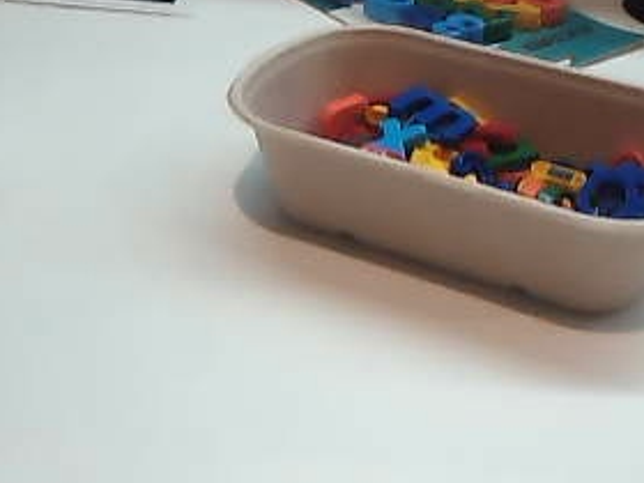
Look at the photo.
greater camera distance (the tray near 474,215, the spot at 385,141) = the spot at 385,141
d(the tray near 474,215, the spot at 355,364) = 6 cm
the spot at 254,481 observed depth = 30 cm
